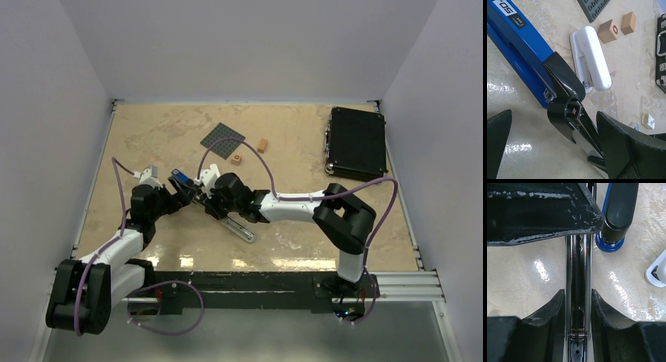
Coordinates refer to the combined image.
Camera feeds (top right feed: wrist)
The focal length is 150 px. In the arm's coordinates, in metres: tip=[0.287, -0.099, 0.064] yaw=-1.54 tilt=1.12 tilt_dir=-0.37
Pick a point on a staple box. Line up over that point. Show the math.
Staple box: at (648, 120)
Where the gripper would land: (553, 114)
Gap right in the picture ≈ 0.368 m
Gap up in the picture ≈ -0.022 m
Picture right, in the arm's axes = (cos(yaw), sin(yaw)) = (cos(-1.54), sin(-1.54)) = (0.031, -1.000)
Picture up, in the arm's axes = (-sin(yaw), cos(yaw)) = (1.000, 0.031)
Move = gap right · picture right + gap up · picture up = 0.368 · (0.031, -1.000) + (-0.022) · (1.000, 0.031) = (-0.011, -0.369) m
Target = tip + move = (0.287, -0.099) + (-0.011, -0.369) = (0.276, -0.468) m
Distance to move = √((-0.011)² + (-0.369)²) = 0.369 m
Lined up already (within 0.02 m)? 0.369 ≥ 0.02, so no
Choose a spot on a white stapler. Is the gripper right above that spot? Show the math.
White stapler: at (591, 56)
Where the gripper would land: (553, 114)
Gap right in the picture ≈ 0.080 m
Gap up in the picture ≈ 0.087 m
Picture right, in the arm's axes = (cos(yaw), sin(yaw)) = (cos(-1.54), sin(-1.54)) = (0.031, -1.000)
Picture up, in the arm's axes = (-sin(yaw), cos(yaw)) = (1.000, 0.031)
Move = gap right · picture right + gap up · picture up = 0.080 · (0.031, -1.000) + 0.087 · (1.000, 0.031) = (0.089, -0.077) m
Target = tip + move = (0.287, -0.099) + (0.089, -0.077) = (0.376, -0.176) m
Distance to move = √(0.089² + (-0.077)²) = 0.118 m
Lined up (within 0.02 m)? 0.118 ≥ 0.02, so no
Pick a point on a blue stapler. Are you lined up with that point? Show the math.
Blue stapler: at (511, 44)
Where the gripper would land: (553, 114)
Gap right in the picture ≈ -0.035 m
Gap up in the picture ≈ 0.078 m
Picture right, in the arm's axes = (cos(yaw), sin(yaw)) = (cos(-1.54), sin(-1.54)) = (0.031, -1.000)
Picture up, in the arm's axes = (-sin(yaw), cos(yaw)) = (1.000, 0.031)
Move = gap right · picture right + gap up · picture up = -0.035 · (0.031, -1.000) + 0.078 · (1.000, 0.031) = (0.077, 0.037) m
Target = tip + move = (0.287, -0.099) + (0.077, 0.037) = (0.364, -0.062) m
Distance to move = √(0.077² + 0.037²) = 0.085 m
Lined up (within 0.02 m)? 0.085 ≥ 0.02, so no
